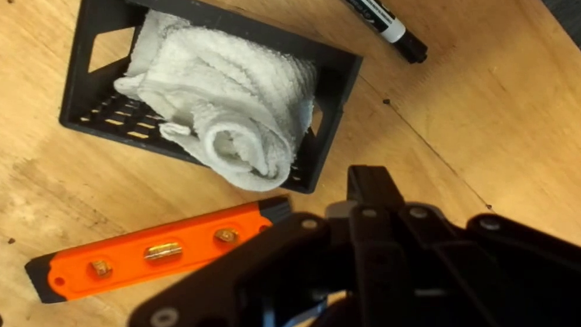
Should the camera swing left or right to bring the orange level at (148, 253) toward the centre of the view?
left
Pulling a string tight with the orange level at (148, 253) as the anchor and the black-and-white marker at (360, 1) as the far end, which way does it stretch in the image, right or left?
right
